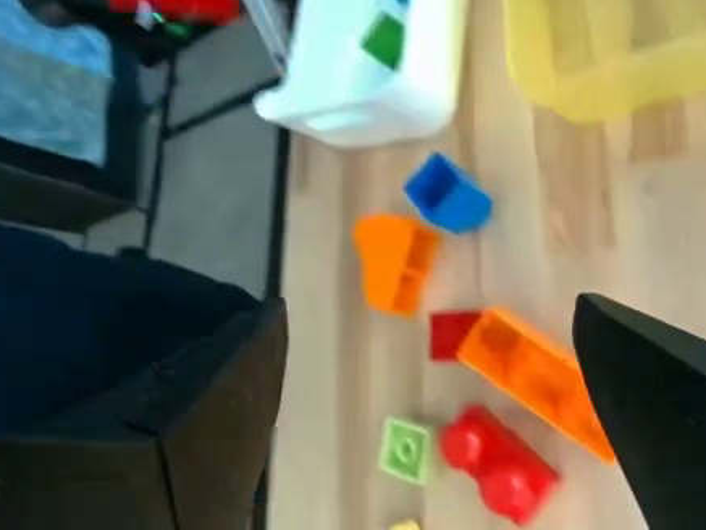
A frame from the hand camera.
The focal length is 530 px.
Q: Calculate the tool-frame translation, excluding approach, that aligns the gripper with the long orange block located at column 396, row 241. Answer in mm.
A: 8 millimeters left, then 73 millimeters down
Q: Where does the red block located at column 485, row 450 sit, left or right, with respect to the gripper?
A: Right
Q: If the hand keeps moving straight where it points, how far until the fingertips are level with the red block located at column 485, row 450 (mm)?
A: 132 millimeters
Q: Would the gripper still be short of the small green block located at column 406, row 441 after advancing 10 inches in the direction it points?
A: Nope
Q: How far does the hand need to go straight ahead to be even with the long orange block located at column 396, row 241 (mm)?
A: 235 millimeters
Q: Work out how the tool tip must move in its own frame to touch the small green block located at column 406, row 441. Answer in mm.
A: 2 millimeters left, then 177 millimeters down, then 164 millimeters forward
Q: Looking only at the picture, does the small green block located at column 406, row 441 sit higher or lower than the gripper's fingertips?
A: Lower
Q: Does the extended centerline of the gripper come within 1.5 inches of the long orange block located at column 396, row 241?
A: Nope
